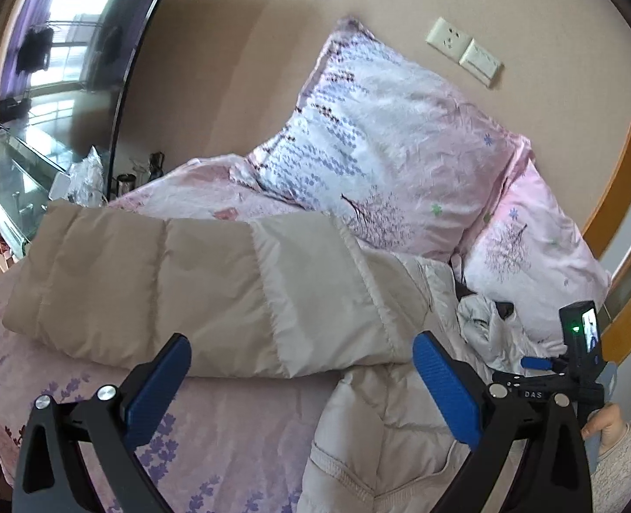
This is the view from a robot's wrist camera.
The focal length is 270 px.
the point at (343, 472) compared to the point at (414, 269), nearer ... point at (343, 472)
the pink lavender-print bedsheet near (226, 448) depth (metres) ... 0.139
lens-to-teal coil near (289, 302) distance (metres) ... Teal coil not visible.
